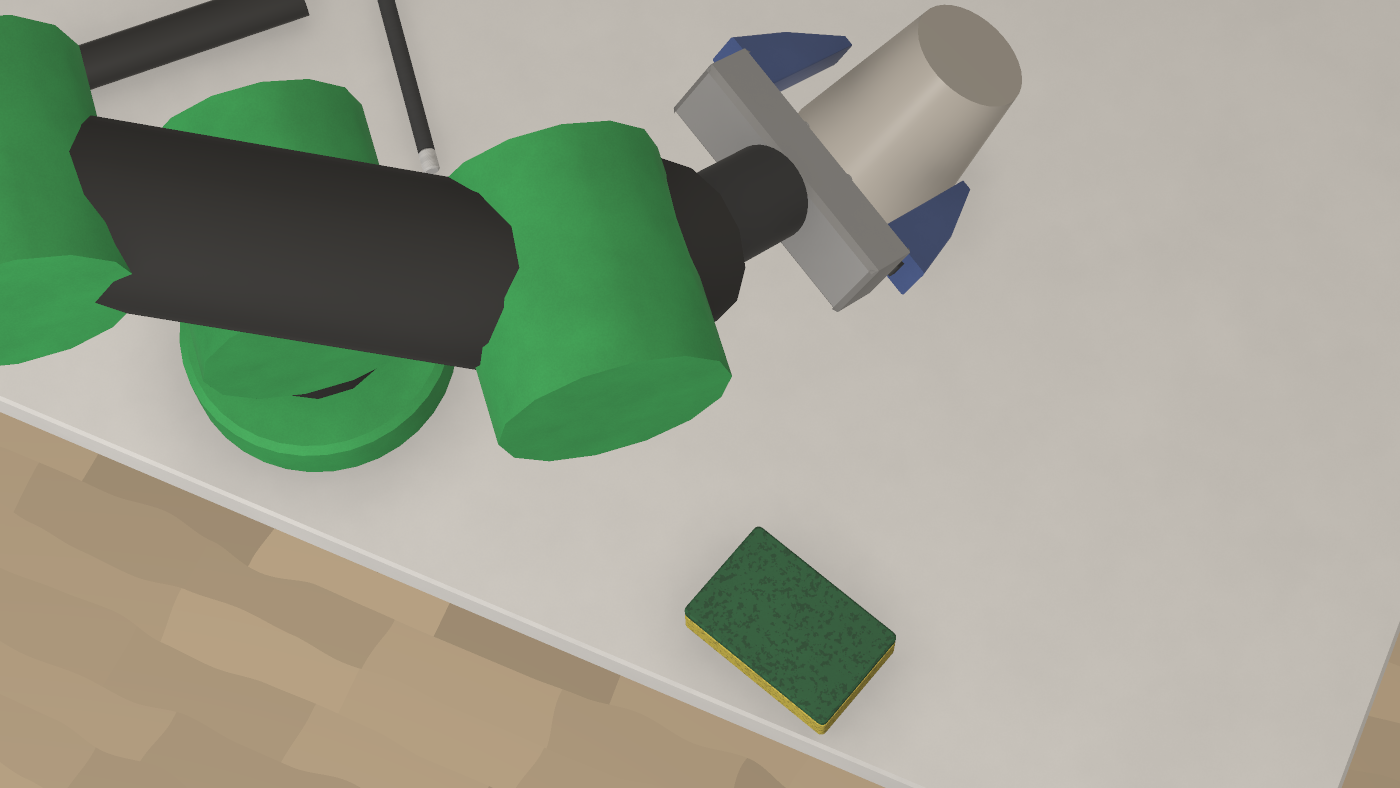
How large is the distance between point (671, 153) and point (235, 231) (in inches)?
15.17

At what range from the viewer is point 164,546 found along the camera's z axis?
98.02 inches

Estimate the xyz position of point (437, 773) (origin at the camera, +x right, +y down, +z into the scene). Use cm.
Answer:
(-21.2, 30.6, 242.2)

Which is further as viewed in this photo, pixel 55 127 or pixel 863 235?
pixel 863 235

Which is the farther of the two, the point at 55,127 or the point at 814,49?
the point at 814,49

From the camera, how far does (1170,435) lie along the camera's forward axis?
5.160 feet

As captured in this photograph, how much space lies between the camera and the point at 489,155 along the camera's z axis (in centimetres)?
133.6

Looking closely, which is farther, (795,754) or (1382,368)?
(795,754)

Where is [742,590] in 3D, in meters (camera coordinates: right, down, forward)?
(0.022, 0.099, 1.519)

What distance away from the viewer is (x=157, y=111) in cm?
164.4

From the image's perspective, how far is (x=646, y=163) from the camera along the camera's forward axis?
1.354 m

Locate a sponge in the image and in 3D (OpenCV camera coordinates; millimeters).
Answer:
[790, 630], at (46, 119, 1512)

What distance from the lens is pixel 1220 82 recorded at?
1641 mm

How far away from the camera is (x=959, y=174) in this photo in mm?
1556

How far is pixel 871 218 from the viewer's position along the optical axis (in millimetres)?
1466

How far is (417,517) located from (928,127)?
1.092ft

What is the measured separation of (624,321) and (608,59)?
38.0 cm

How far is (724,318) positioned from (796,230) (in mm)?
148
